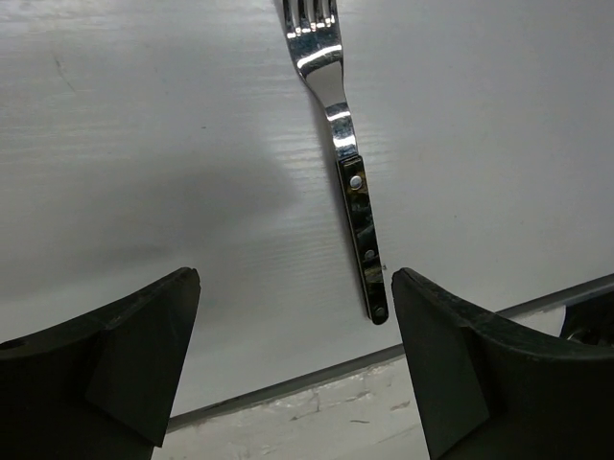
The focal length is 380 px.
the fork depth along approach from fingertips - 0.086 m
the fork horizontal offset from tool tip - right by 0.006 m
